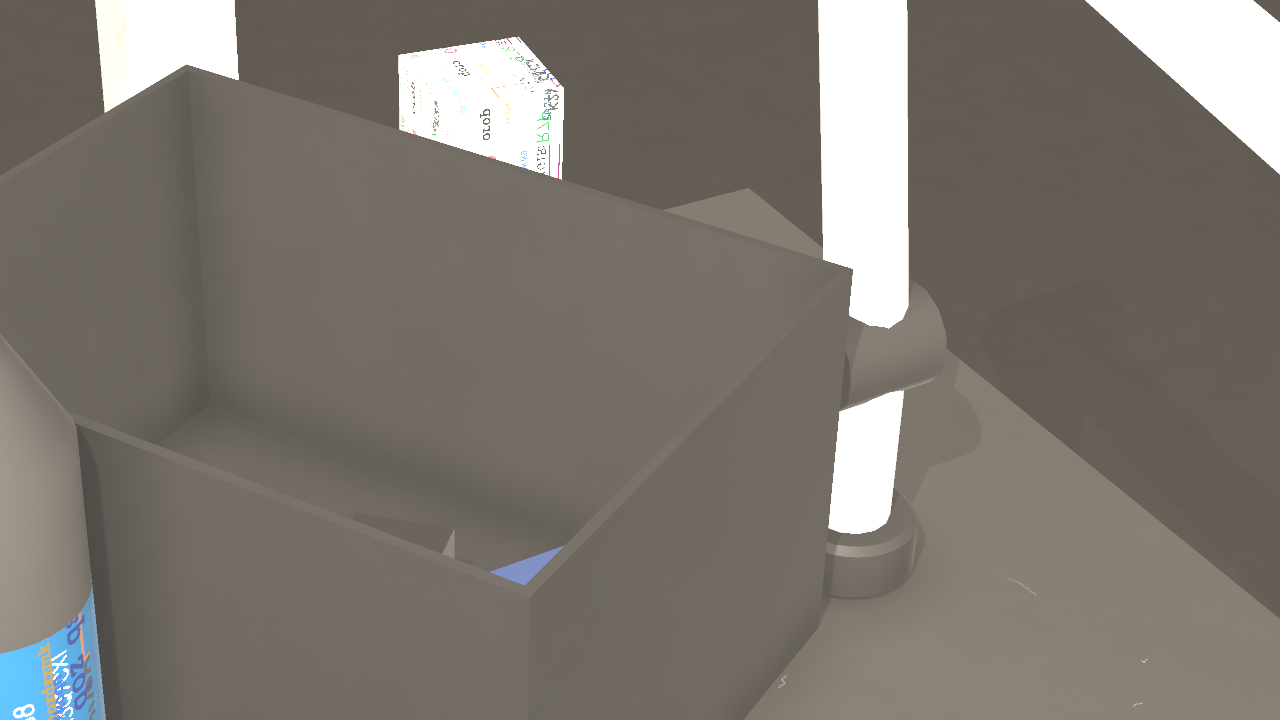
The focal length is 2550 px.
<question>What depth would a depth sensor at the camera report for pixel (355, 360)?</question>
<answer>1.42 metres.</answer>
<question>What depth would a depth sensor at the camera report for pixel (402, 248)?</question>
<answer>1.36 metres.</answer>
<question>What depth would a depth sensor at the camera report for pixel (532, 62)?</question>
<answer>1.43 metres.</answer>
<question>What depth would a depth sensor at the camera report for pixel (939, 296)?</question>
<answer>3.25 metres.</answer>
